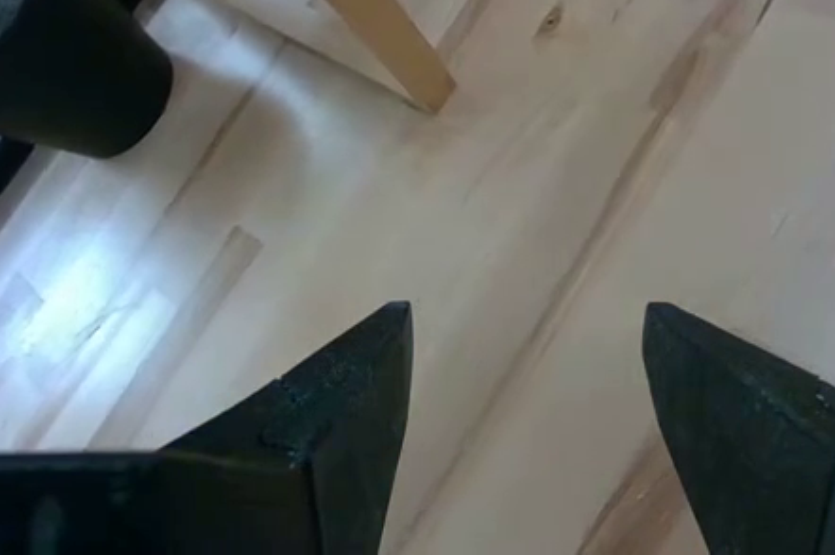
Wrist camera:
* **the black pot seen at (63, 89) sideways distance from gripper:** left 22 centimetres
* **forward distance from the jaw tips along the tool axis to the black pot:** 21 centimetres
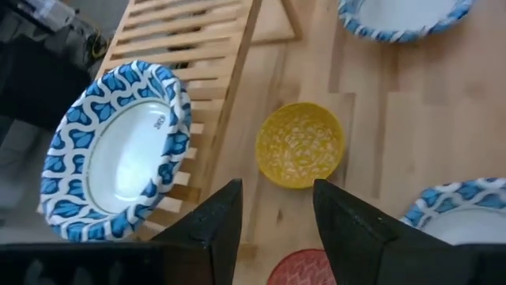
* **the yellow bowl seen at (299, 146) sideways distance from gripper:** right 6 centimetres
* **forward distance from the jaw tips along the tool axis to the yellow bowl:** 27 centimetres
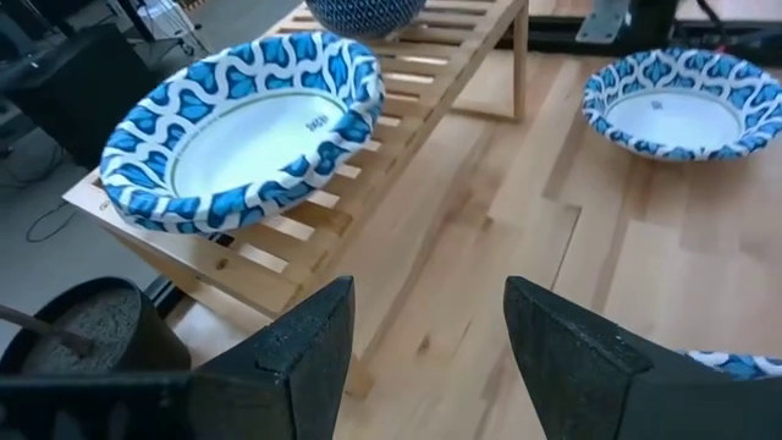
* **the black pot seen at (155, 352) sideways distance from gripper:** left 22 centimetres
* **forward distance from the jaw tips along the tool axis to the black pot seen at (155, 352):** 18 centimetres
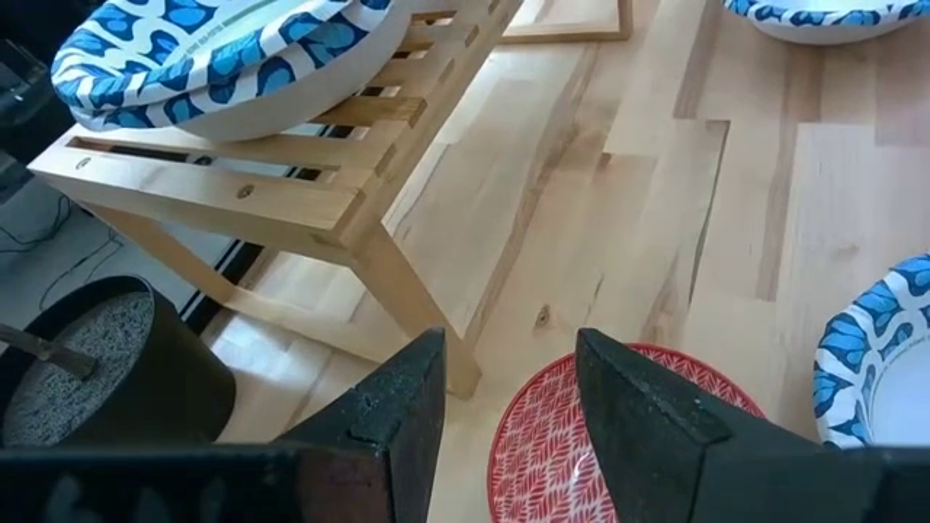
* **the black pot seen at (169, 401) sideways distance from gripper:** left 19 centimetres
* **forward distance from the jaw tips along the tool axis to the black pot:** 14 centimetres
